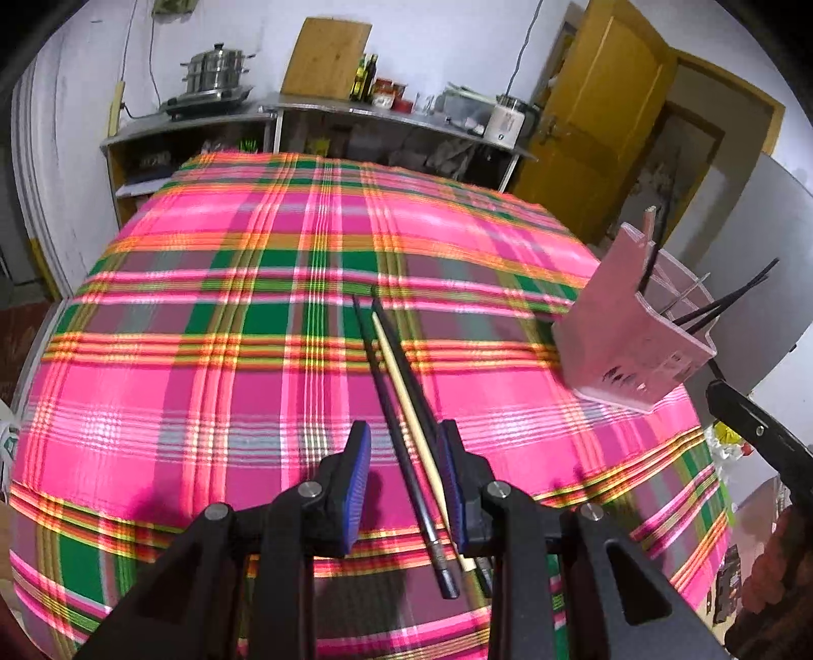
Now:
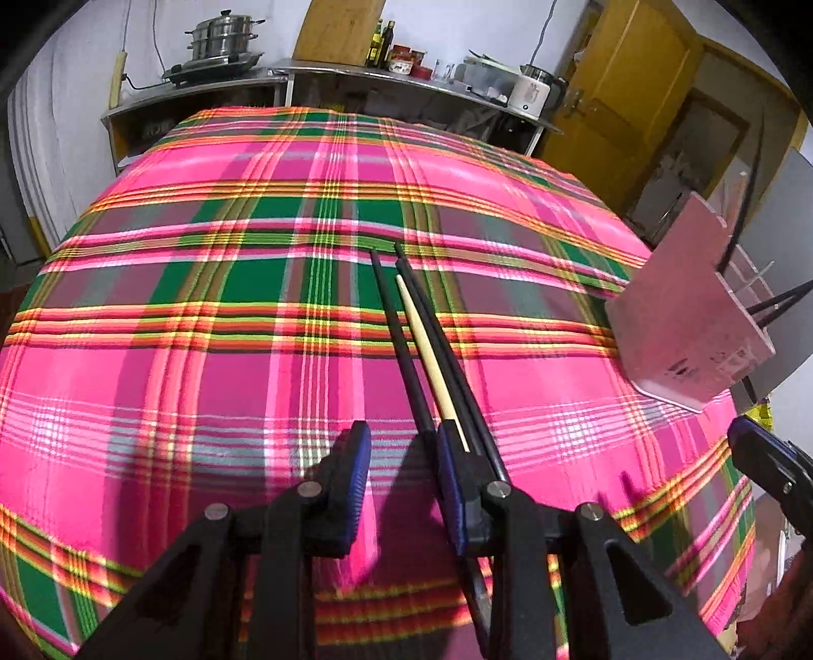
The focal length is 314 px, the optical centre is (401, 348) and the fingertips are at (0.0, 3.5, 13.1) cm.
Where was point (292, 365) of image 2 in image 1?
[298, 380]
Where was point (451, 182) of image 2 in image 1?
[420, 229]
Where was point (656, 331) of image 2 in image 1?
[594, 345]
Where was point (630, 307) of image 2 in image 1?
[572, 326]
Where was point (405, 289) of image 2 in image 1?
[378, 324]
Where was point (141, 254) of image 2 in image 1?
[169, 293]
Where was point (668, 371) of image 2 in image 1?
[604, 378]
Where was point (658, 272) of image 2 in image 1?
[595, 295]
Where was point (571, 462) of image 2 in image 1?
[508, 452]
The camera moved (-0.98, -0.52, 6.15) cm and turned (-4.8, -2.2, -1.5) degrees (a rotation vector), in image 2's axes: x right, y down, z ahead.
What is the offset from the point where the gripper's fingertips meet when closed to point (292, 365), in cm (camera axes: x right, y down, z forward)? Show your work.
Same point in image 1: (298, 380)
Lens distortion: small
Corrected for the turn = (298, 380) rotated by (4.8, 2.2, 1.5) degrees = (311, 351)
Disparity in x = 311 − 292 = 19 px
Pixels from centre = 311 − 401 = -90 px
Depth = (focal length × move right − pixels from centre × move ahead) / disparity = (314 × (-0.98) − (-90) × 6.15) / 19 = (-307.72 − (-553.5)) / 19 = 245.78 / 19 = 12.9 cm
Right of the camera ≈ -4.7 cm
Down from the camera ≈ 0.7 cm
From the fingertips = (right, down, depth) − fingertips = (-4.7, 0.7, 12.9) − (0.0, 3.5, 13.1) = (-4.7, -2.8, -0.2) cm
Between the fingers? no
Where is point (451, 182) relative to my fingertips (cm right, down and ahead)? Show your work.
Same point in image 1: (420, 229)
Lens distortion: too large to triangulate
Depth by eye ≈ 27.4 cm
Right of the camera ≈ 5.0 cm
Down from the camera ≈ -16.4 cm
From the fingertips = (right, down, depth) − fingertips = (5.0, -16.4, 27.4) − (0.0, 3.5, 13.1) = (5.0, -19.9, 14.3) cm
Between the fingers? no
